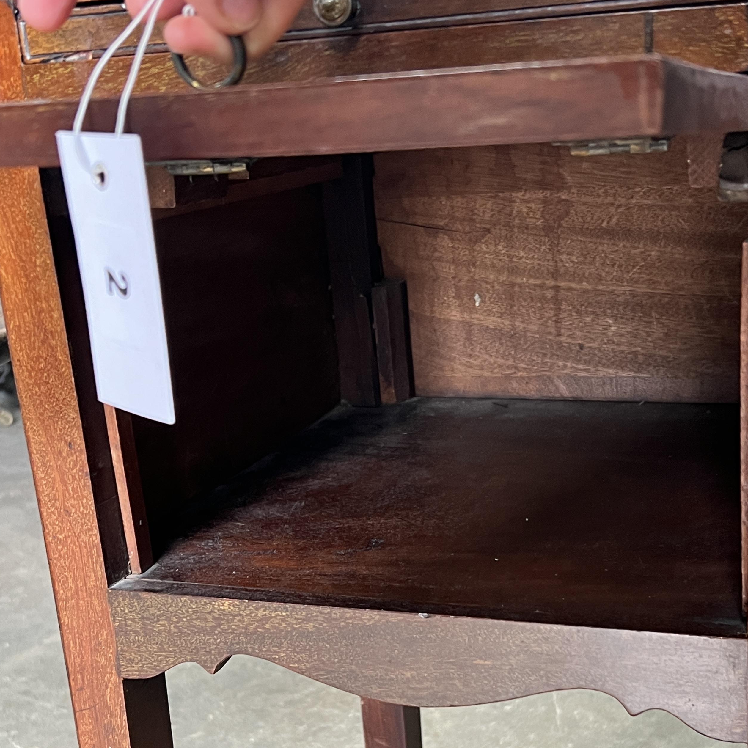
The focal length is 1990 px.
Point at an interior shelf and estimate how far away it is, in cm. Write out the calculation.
Pixel: (484, 514)
Opposite edges: (120, 586), (738, 509)
Apparent size = √((738 − 120)² + (586 − 509)²) = 623 px
Physical size ≈ 27.9 cm
Distance from the camera = focal length × physical size / apparent size = 1990 × 27.9 / 623 = 89.1 cm
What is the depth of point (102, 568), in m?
0.859
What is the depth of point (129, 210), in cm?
69.0
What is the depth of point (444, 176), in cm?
108.6
